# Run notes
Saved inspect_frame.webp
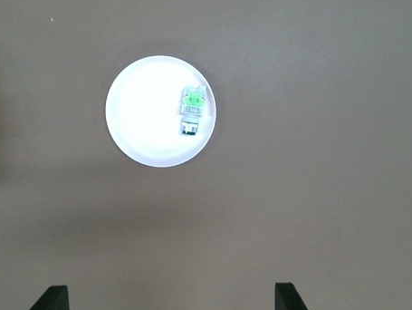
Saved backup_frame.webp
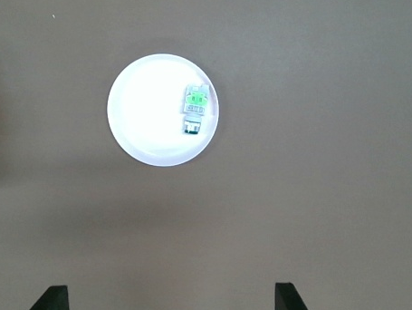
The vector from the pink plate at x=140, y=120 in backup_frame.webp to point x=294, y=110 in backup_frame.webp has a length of 26.1 centimeters.
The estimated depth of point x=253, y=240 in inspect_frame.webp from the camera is 63.9 centimeters.
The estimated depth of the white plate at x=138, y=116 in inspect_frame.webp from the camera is 59.6 centimeters.
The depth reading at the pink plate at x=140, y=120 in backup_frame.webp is 59.2 centimeters.
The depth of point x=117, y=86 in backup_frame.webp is 57.3 centimeters.
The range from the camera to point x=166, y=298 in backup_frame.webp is 65.0 centimeters.
